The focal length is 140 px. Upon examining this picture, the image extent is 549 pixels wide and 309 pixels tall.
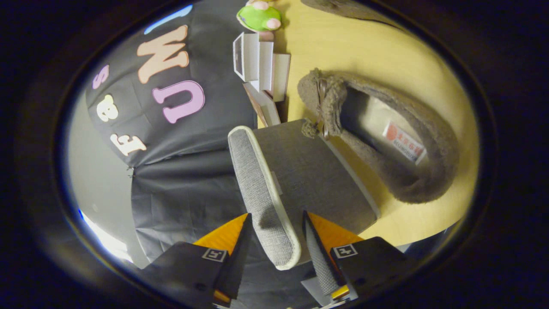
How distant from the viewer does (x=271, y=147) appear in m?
0.232

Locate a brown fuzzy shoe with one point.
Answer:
(429, 171)

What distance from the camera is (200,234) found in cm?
63.4

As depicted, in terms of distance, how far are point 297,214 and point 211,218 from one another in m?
0.767

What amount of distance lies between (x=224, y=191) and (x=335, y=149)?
0.783 metres

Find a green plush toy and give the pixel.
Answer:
(258,16)

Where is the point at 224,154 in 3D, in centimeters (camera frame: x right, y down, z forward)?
(-40.6, -4.6, 100.6)

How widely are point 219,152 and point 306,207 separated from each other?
0.978m

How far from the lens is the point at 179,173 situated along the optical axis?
0.881 m

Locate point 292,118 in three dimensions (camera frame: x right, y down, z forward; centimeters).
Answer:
(3.9, -13.4, 37.5)

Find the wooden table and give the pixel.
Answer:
(377,51)

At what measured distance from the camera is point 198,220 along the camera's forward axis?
27.24 inches

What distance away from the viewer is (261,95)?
14.38 inches

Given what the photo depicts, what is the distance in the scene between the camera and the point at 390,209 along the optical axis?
5.89 inches

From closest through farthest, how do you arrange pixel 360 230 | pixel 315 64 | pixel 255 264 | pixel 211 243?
pixel 211 243, pixel 360 230, pixel 315 64, pixel 255 264

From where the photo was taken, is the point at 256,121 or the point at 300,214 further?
the point at 256,121

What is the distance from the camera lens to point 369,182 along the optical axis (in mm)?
192

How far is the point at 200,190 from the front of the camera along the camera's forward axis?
81.8 centimetres

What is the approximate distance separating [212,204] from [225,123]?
25.38 inches

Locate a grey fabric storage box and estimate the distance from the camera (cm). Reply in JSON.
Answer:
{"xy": [313, 180], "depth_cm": 19.8}

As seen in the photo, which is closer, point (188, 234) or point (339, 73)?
point (339, 73)
